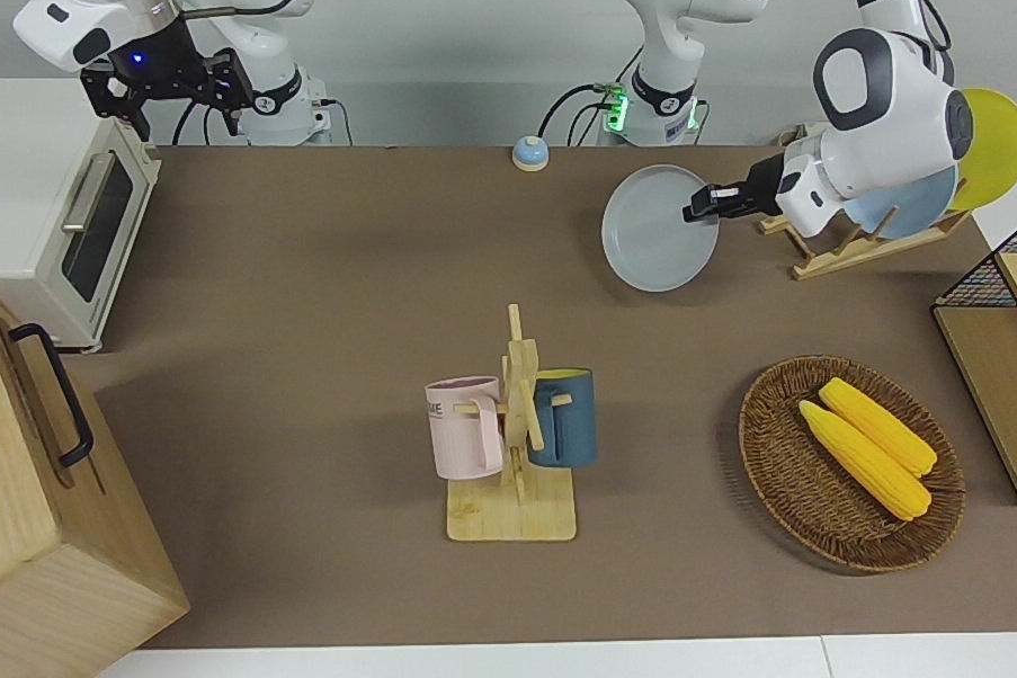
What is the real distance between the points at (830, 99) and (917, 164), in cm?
11.4
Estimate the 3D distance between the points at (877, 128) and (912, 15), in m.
0.185
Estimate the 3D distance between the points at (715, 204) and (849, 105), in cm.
19.5
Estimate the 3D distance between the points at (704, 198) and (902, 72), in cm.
26.1
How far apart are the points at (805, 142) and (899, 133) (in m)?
0.108
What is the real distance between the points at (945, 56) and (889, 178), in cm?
18.2
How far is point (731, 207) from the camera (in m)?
0.919
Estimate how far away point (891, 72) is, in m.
0.730
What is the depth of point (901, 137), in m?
0.725
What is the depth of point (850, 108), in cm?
75.3
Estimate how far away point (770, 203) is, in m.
0.865
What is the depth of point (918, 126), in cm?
71.3
